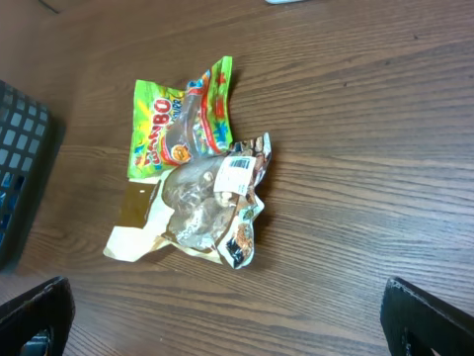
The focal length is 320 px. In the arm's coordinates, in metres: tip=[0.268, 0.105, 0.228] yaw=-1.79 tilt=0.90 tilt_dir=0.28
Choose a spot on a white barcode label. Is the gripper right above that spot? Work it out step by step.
White barcode label: pixel (233, 178)
Spot straight below the gripper: (360, 289)
Error right in the image ≈ -0.115 m
Error up in the image ≈ 0.116 m
Image right, in the arm's axes = (cos(yaw), sin(yaw)) = (cos(-1.79), sin(-1.79)) = (-0.217, -0.976)
Image up, in the arm's axes = (-sin(yaw), cos(yaw)) = (0.976, -0.217)
Move = error right × image right + error up × image up = -0.115 × (-0.217, -0.976) + 0.116 × (0.976, -0.217) = (0.138, 0.087) m
New position = tip + move = (0.268, 0.105) + (0.138, 0.087) = (0.406, 0.192) m
Distance to move = √(0.138² + 0.087²) = 0.163 m
Lined up (within 0.02 m)? 0.163 ≥ 0.02, so no
